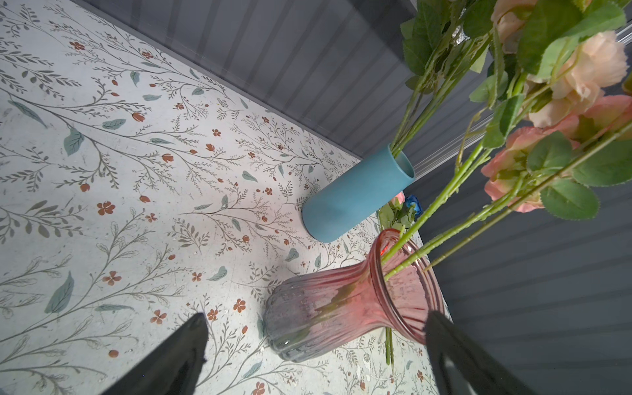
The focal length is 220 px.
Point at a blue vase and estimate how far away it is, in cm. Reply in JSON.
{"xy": [356, 194], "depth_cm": 37.3}
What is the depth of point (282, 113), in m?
0.631
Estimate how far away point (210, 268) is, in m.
0.306
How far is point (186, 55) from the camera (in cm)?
47.2
